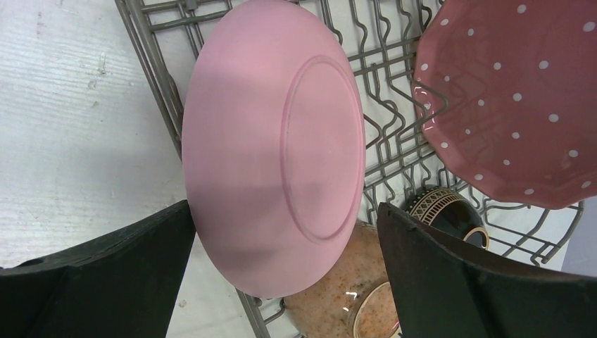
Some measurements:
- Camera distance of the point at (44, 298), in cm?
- 6.1 cm
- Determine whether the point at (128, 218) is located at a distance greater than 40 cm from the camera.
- No
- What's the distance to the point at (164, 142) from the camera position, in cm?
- 22.9 cm
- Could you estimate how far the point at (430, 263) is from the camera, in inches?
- 3.5 in
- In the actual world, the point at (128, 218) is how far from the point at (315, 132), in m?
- 0.166 m
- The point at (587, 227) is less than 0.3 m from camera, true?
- No
